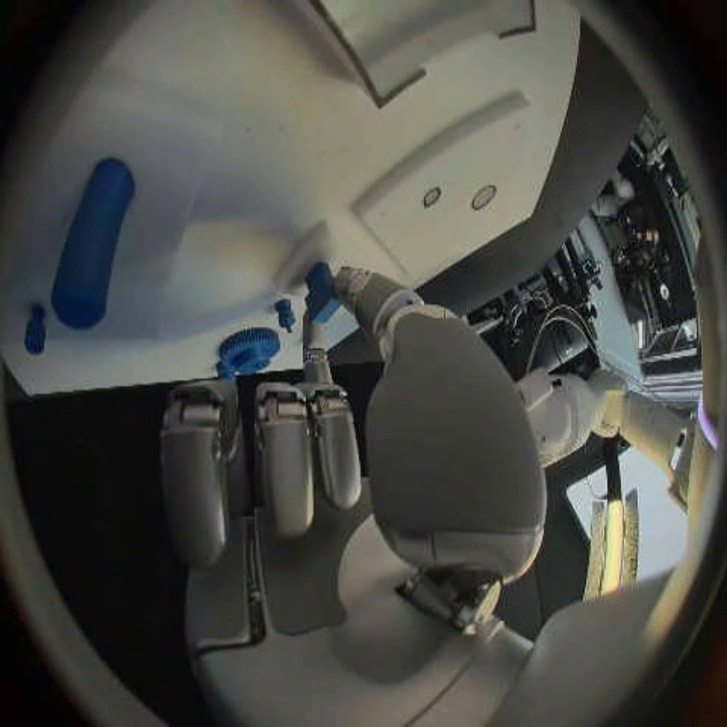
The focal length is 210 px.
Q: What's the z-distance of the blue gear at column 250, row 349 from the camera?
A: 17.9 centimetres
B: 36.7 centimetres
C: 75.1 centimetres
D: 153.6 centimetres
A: A
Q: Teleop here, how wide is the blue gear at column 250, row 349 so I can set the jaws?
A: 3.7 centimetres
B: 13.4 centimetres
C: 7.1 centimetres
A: A
